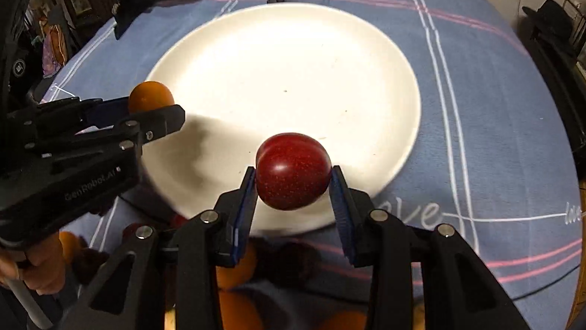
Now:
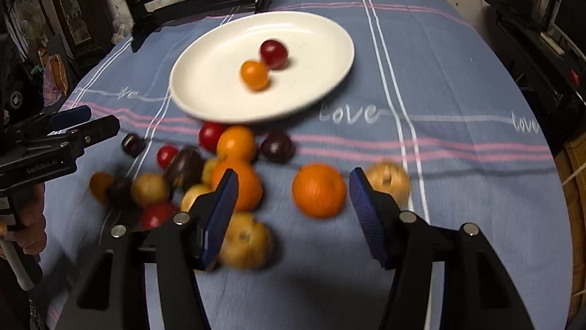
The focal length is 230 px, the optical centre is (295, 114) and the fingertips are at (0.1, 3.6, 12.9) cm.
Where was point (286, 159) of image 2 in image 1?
[302, 285]
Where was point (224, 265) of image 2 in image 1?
out of view
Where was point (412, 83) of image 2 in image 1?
[482, 156]
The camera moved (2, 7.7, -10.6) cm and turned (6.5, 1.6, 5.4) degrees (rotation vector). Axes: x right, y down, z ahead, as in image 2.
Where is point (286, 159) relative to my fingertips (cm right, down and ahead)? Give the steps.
Match in image 1: (302, 285)
Lens distortion: too large to triangulate
Depth by eye ≈ 20.8 cm
Right of the camera = (x - centre x) × depth / focal length = (286 - 295) × 20.8 / 230 = -0.8 cm
Down from the camera = (y - centre y) × depth / focal length = (159 - 114) × 20.8 / 230 = 4.1 cm
Offset = (right, down, depth) - fingertips = (-0.8, 4.1, 20.8) - (0.1, 3.6, 12.9) = (-0.9, 0.5, 7.9) cm
Would the fingertips close on that exact spot? no
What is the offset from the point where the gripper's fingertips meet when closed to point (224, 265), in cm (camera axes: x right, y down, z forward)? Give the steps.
Match in image 1: out of view, so can't triangulate
Depth by eye ≈ 15.0 cm
Right of the camera ≈ -5.7 cm
Down from the camera ≈ 12.1 cm
Offset = (right, down, depth) - fingertips = (-5.7, 12.1, 15.0) - (0.1, 3.6, 12.9) = (-5.8, 8.5, 2.1) cm
Would the fingertips close on that exact spot? no
